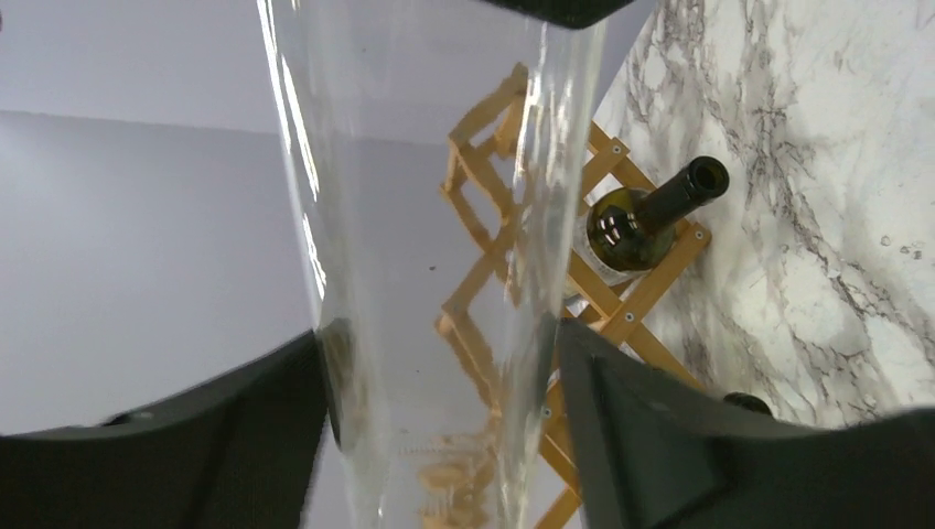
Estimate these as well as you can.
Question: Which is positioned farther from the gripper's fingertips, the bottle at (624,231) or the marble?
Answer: the marble

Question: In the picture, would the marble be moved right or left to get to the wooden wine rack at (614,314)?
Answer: left

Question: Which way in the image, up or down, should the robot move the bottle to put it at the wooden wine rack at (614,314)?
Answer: down

